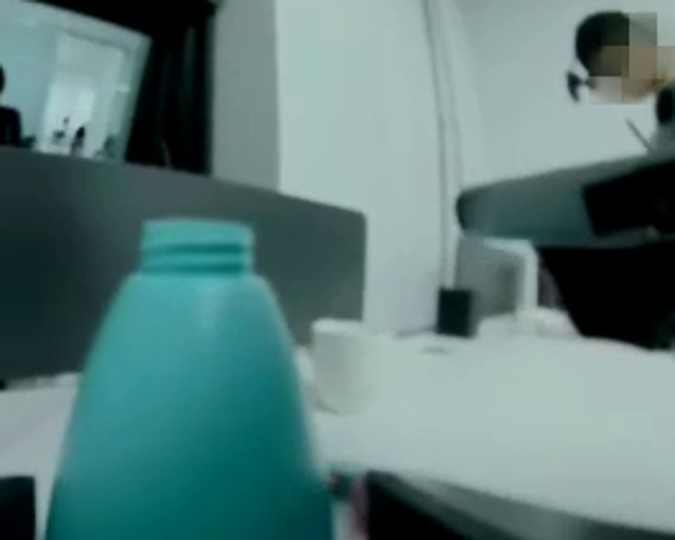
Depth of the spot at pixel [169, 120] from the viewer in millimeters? 984
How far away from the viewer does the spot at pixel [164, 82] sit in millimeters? 975
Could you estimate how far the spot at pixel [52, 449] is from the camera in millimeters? 198
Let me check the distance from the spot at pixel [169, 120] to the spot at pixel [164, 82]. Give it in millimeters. 121
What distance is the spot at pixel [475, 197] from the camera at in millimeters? 159
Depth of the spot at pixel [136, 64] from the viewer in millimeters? 1023
